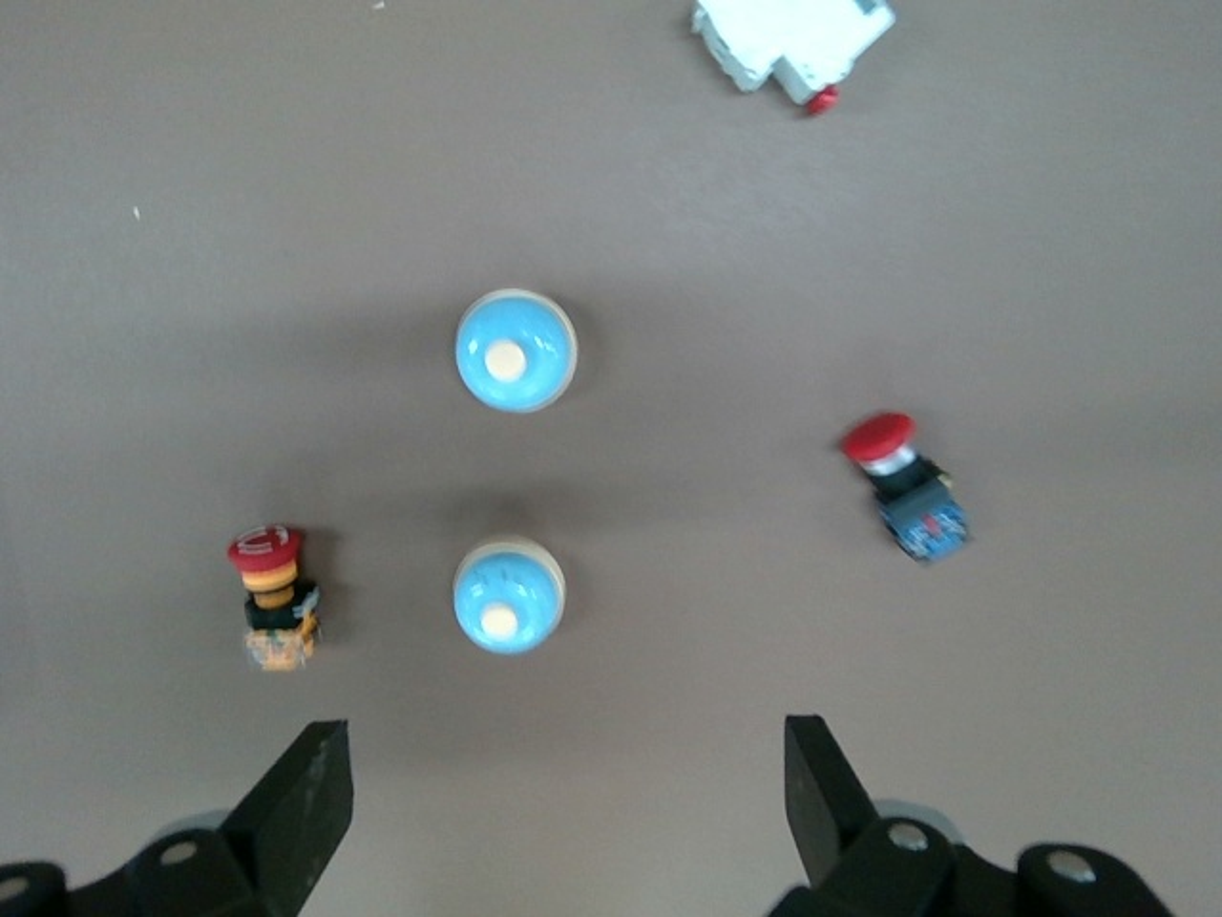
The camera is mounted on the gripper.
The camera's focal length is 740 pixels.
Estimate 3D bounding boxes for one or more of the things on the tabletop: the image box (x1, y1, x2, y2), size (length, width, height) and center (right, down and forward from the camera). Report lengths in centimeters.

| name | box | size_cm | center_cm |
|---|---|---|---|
| blue round button | [456, 288, 577, 413] | [5.7, 5.6, 4.0] | [-4.6, -5.7, 38.1] |
| small bottle with red cap | [840, 413, 968, 562] | [8.2, 3.8, 3.1] | [15.8, 1.4, 39.9] |
| blue round button | [454, 537, 565, 655] | [5.7, 5.4, 4.3] | [-5.6, 7.6, 41.9] |
| small bottle with red cap | [227, 523, 319, 671] | [7.9, 3.9, 3.4] | [-19.0, 7.9, 43.0] |

